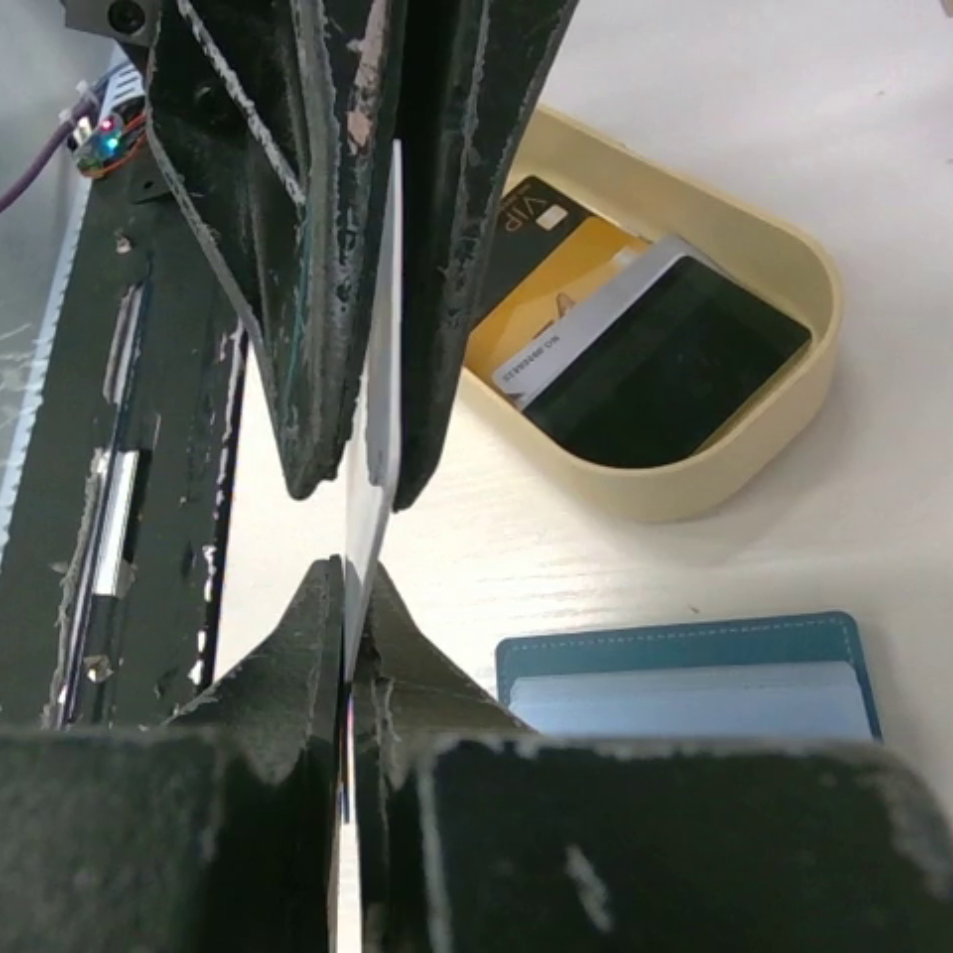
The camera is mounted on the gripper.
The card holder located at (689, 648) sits 5.8 inches from the gripper's fingertips.
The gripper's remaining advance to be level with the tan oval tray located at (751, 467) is 3.4 inches.
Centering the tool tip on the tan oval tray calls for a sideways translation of 4.8 inches to the right.
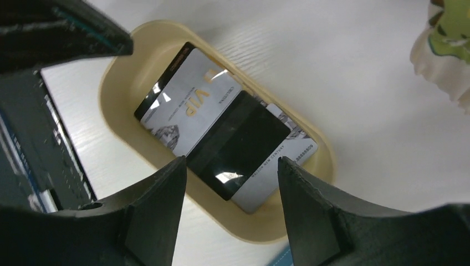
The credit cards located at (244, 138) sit 2.2 inches from the gripper's fingertips.
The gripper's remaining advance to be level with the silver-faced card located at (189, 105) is 2.8 inches.
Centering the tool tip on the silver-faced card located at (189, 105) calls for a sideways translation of 1.5 inches to the left.
